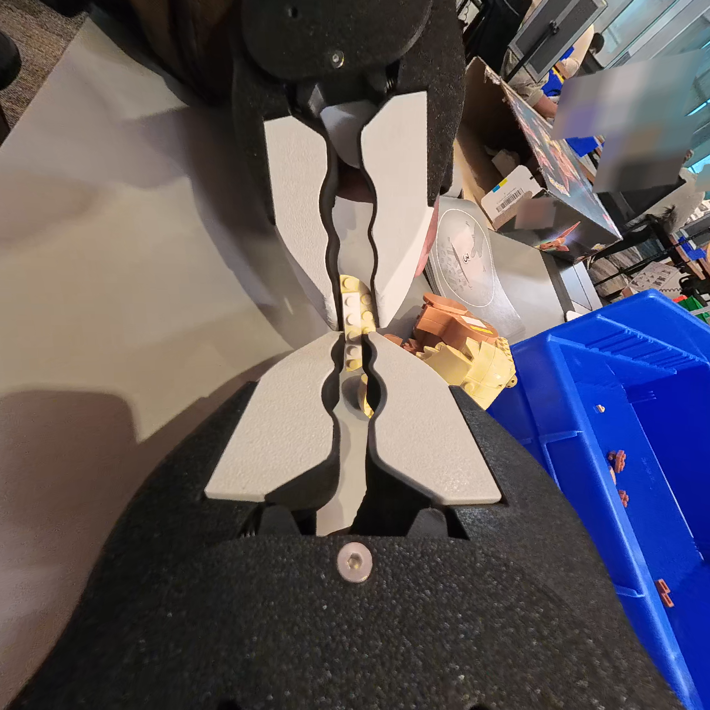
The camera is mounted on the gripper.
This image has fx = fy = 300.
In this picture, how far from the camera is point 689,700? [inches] roughly 5.1 inches
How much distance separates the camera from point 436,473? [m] roughly 0.069 metres
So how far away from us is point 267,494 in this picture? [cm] roughly 6.4 centimetres
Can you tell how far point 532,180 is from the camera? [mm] roughly 368 millimetres
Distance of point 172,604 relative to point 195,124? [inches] roughly 10.6 inches
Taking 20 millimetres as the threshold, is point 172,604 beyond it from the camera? yes
